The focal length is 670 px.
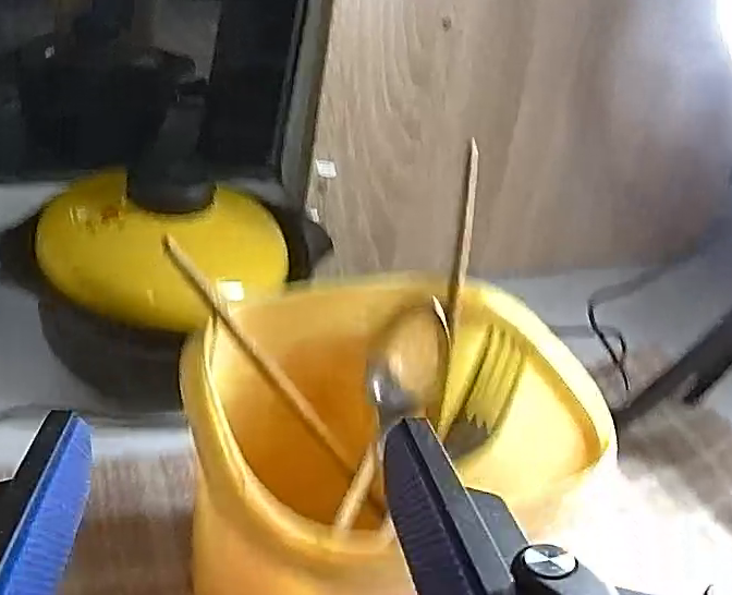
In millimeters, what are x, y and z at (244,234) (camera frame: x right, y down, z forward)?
(-67, -35, 369)

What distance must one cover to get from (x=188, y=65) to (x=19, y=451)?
32.4 centimetres

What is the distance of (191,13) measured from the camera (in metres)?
0.467

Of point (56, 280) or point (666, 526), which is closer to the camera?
point (56, 280)

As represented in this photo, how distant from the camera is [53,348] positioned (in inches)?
14.15

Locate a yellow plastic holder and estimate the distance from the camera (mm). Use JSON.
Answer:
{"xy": [318, 553], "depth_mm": 167}

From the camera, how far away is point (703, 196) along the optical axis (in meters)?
0.709

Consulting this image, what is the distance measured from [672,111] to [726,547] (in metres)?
0.416

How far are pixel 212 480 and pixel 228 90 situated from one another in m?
0.411

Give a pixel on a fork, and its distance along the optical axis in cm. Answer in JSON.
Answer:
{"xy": [492, 377], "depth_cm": 28.5}

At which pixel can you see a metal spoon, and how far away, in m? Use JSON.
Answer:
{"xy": [405, 361], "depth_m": 0.276}

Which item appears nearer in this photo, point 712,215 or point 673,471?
point 673,471

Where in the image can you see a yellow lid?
[166,268]

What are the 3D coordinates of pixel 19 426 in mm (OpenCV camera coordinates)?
(-187, 74, 329)

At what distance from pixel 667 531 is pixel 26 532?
1.365 ft

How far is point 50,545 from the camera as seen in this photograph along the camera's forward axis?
8.6 centimetres

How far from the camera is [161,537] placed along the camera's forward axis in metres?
0.303

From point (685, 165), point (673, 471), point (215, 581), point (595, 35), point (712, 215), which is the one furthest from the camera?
point (712, 215)

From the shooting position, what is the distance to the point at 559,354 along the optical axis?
267mm

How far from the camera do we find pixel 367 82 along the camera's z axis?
0.440 m

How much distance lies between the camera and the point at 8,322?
0.389 m
